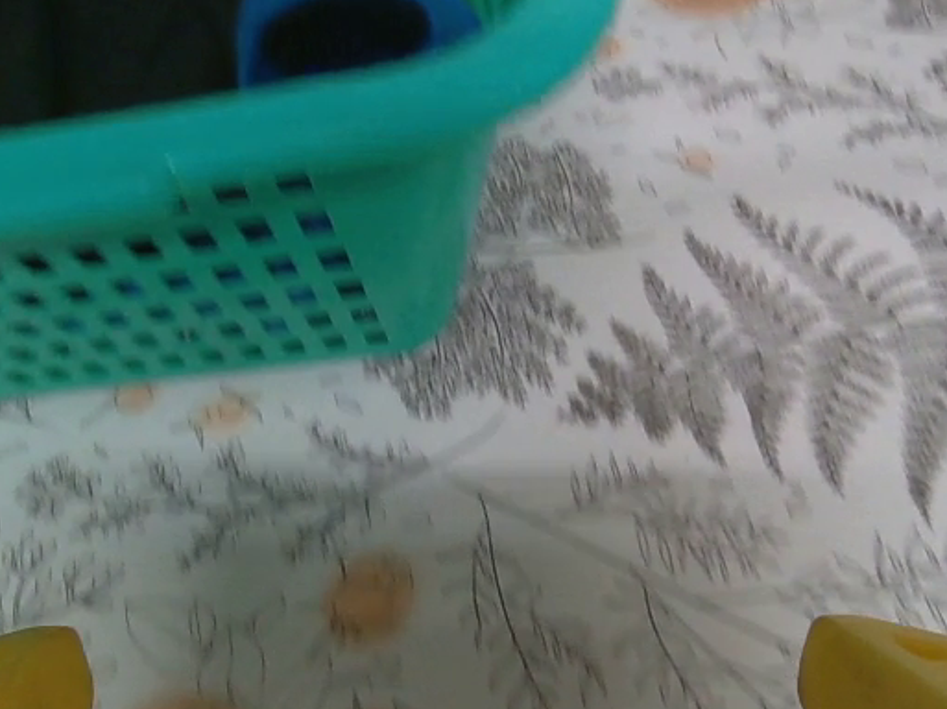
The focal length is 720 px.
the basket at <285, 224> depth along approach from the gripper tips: 0.054 metres
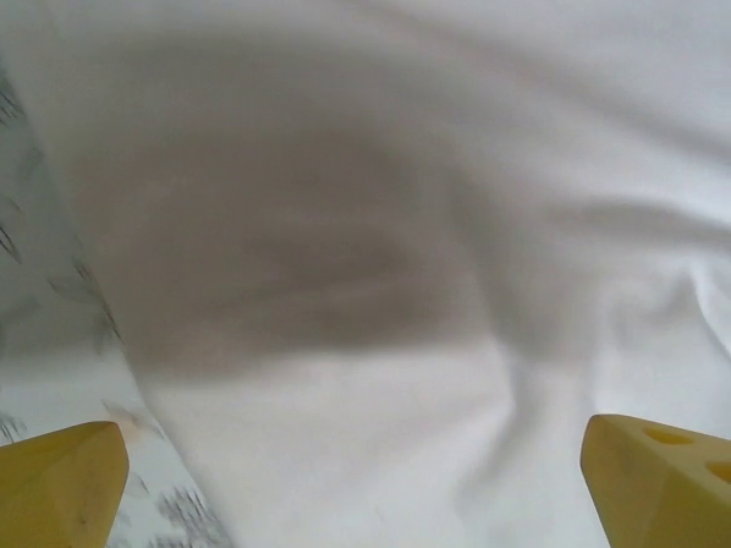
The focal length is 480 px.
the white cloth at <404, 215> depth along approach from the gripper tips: 0.054 metres
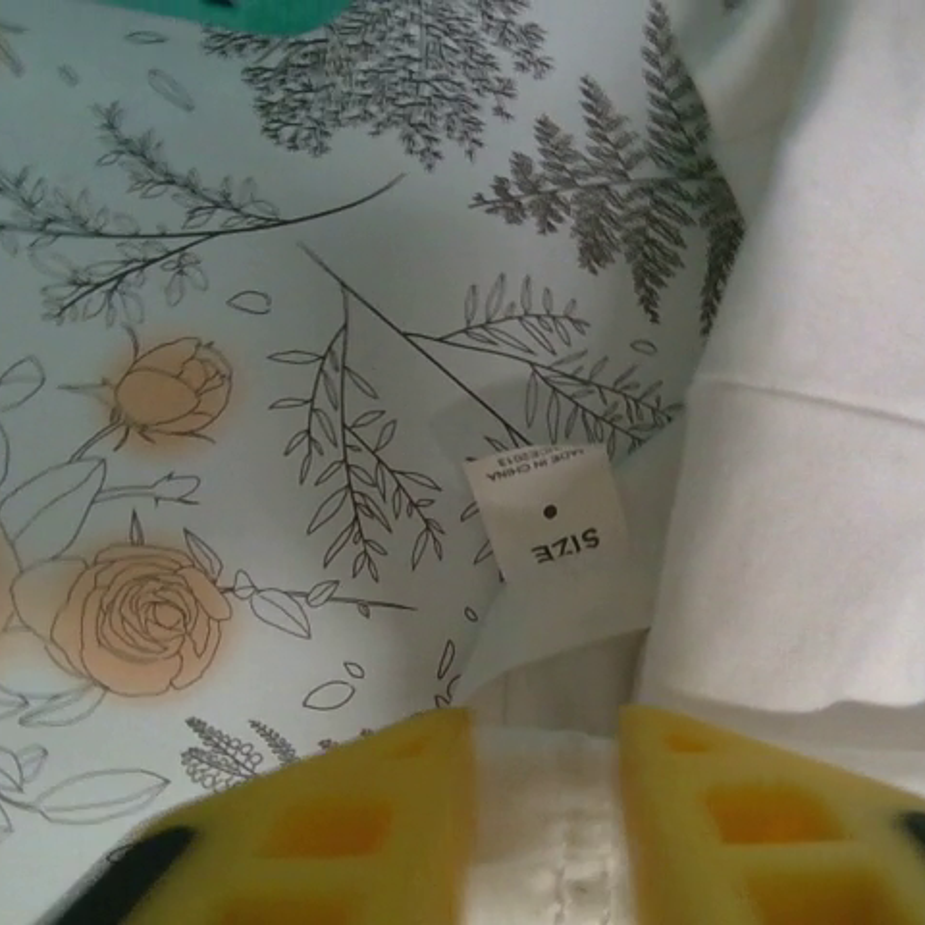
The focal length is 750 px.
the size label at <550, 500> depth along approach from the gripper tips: 0.052 metres
